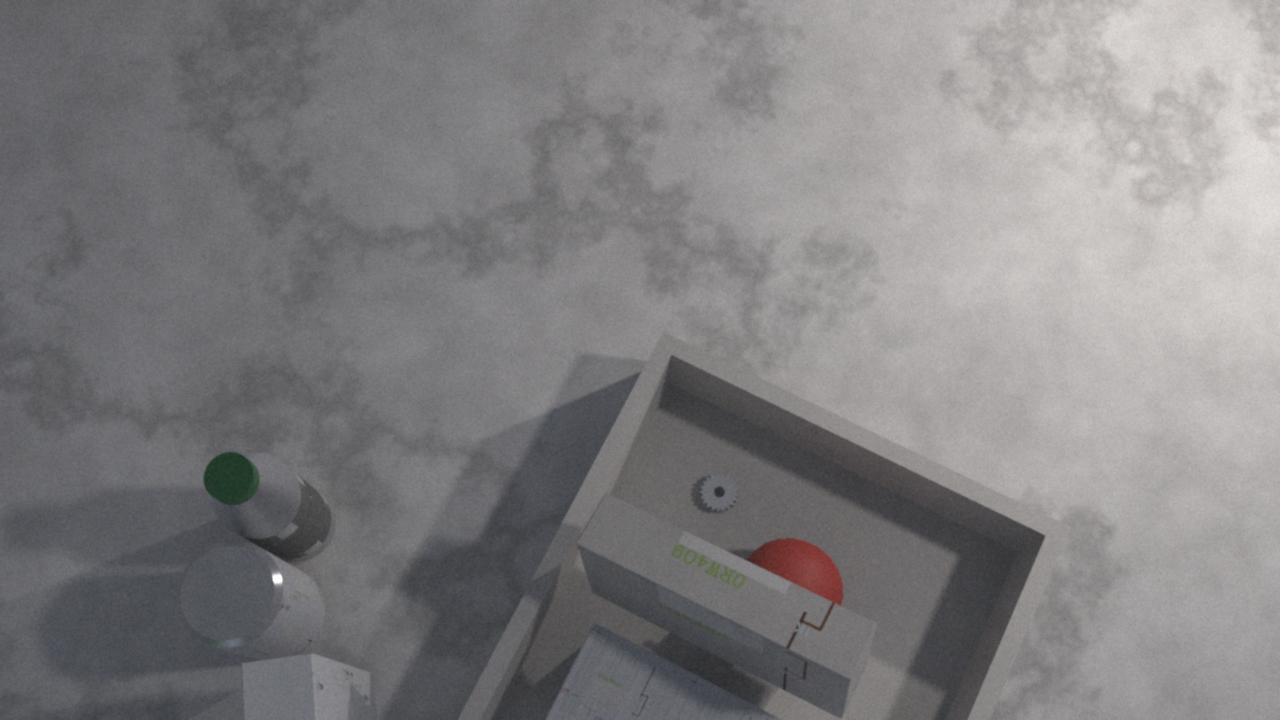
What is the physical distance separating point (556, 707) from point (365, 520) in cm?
21.1

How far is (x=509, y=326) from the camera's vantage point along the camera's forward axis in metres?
1.010

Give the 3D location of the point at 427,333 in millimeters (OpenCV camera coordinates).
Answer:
(-159, -20, 1009)

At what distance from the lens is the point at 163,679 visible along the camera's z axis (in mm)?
938

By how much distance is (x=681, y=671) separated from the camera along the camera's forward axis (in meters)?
0.859

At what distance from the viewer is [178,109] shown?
106.4cm

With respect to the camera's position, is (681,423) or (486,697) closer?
(486,697)

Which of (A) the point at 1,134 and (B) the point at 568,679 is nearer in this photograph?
(B) the point at 568,679

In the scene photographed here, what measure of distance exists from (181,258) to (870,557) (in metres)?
0.561

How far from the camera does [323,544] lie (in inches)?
37.52

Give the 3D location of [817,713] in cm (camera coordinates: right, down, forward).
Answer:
(12.2, 24.2, 92.5)

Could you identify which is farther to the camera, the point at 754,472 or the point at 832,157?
the point at 832,157

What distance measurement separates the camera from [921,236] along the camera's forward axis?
102.8 cm

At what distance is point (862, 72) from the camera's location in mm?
1069

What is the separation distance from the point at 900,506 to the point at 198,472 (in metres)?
0.507

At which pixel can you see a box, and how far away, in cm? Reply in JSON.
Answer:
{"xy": [726, 605], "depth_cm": 79.1}

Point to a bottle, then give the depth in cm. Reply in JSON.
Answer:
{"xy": [269, 505], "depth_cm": 83.6}

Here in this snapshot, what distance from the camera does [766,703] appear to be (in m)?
0.927

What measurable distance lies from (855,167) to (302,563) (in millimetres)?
509
